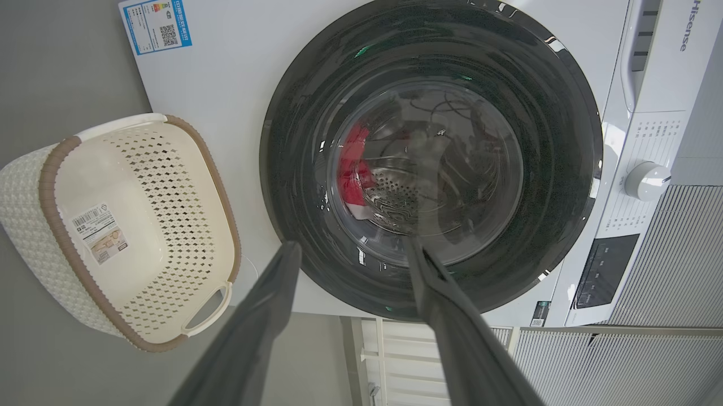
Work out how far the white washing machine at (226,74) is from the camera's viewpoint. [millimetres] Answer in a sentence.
Looking through the camera, the white washing machine at (226,74) is about 376 mm away.
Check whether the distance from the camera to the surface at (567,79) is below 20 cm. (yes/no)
no
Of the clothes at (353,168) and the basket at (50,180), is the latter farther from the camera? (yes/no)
no
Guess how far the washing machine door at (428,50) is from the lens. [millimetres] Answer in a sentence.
The estimated depth of the washing machine door at (428,50) from the camera is 315 mm.
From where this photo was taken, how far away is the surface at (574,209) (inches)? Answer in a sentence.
The z-distance from the camera to the surface at (574,209) is 14 in.
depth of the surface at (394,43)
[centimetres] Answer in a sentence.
The z-distance from the camera to the surface at (394,43) is 31 cm.
